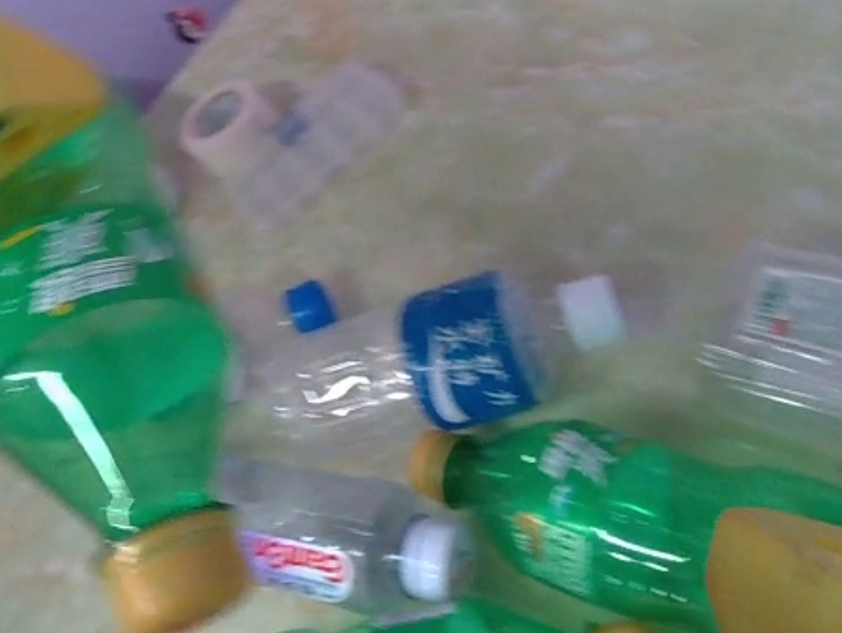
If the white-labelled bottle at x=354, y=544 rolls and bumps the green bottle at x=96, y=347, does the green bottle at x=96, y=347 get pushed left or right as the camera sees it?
left
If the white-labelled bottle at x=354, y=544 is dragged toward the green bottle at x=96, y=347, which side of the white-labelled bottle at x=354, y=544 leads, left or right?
left
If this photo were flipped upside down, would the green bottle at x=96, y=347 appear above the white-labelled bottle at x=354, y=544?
no
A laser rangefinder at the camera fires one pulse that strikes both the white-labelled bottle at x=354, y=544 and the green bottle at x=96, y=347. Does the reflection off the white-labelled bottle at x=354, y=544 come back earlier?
no
